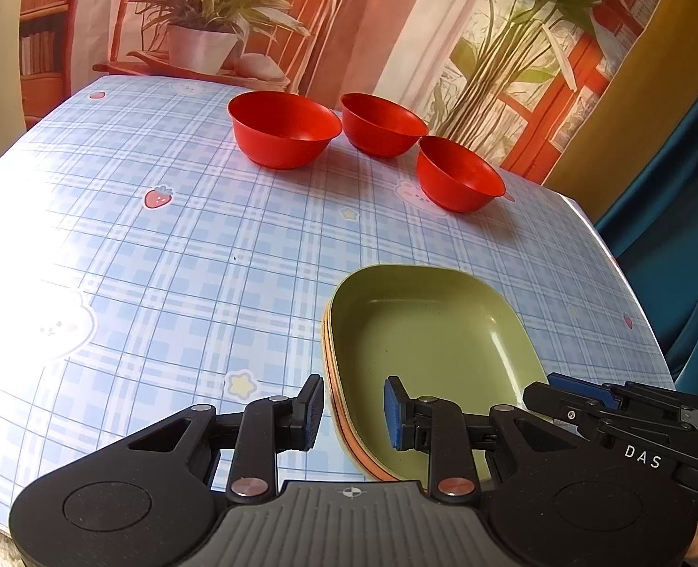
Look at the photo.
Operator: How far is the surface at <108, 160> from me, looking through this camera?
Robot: 9.8 in
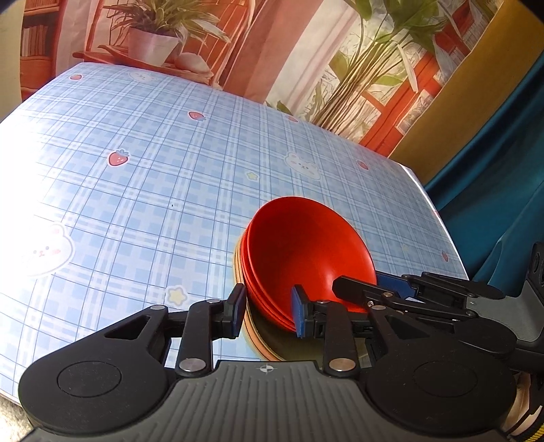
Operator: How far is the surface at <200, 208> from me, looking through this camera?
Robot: 9.7 in
